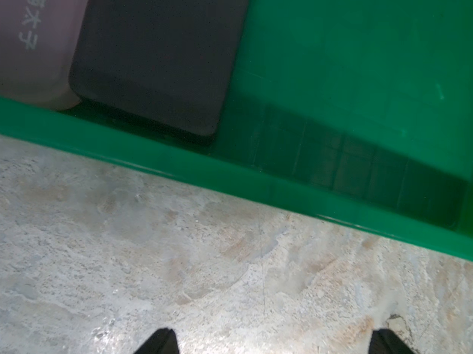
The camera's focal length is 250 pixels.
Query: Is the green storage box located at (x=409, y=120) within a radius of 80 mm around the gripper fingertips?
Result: No
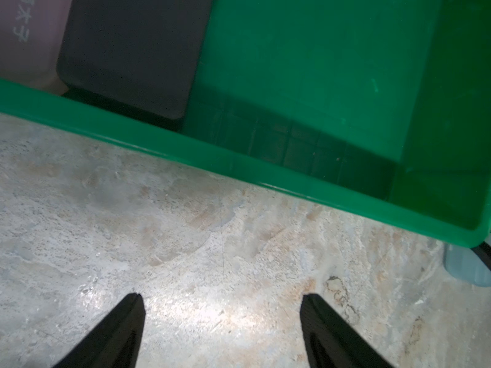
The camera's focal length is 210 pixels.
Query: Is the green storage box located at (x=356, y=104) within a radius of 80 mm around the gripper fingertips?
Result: No
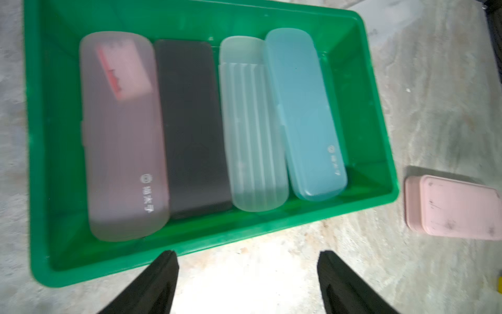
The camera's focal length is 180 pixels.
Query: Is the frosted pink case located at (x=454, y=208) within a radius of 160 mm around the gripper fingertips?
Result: No
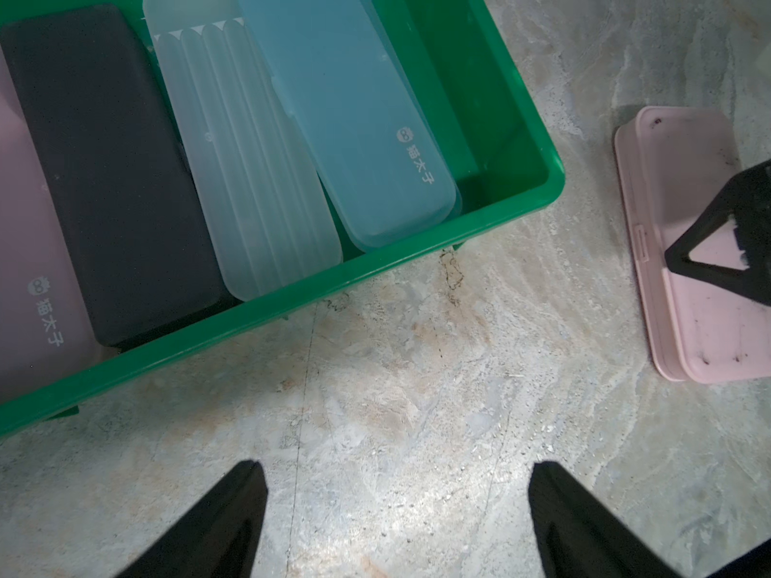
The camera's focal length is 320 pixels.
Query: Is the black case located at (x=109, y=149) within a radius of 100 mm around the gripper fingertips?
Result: No
